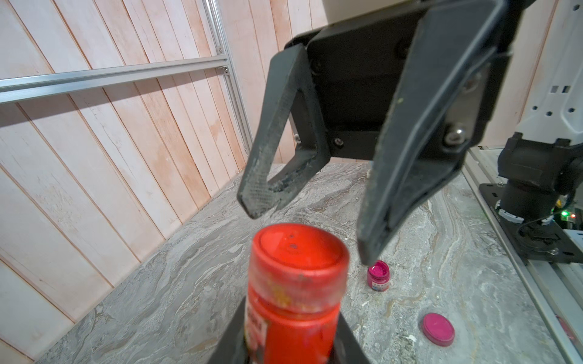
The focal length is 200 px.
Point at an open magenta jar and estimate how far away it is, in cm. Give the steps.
Location: (378, 275)
Edges: (367, 275), (390, 275)
Span in the image = 390 - 367 = 23 px
Real span ≈ 3.3 cm
Distance = focal length × real span / span in the image = 200 × 3.3 / 23 = 28.7 cm
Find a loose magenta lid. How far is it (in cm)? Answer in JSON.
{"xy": [438, 329], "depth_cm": 25.6}
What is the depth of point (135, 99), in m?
0.484
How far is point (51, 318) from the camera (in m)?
0.367
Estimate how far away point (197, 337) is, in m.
0.318
